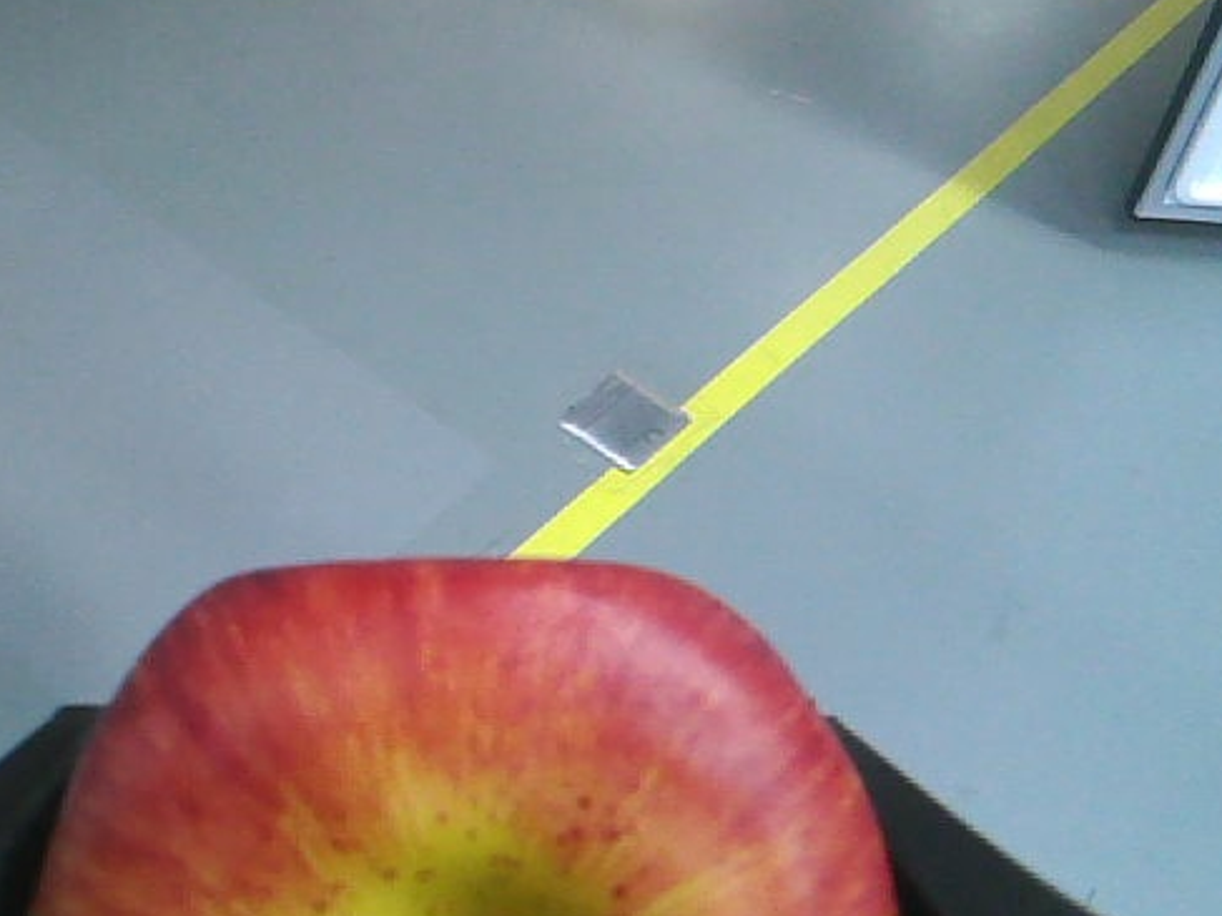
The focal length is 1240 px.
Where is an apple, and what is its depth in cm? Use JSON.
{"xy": [432, 844], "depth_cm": 8.8}
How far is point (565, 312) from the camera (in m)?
1.592
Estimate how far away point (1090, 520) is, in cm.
134.0
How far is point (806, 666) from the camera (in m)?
1.244
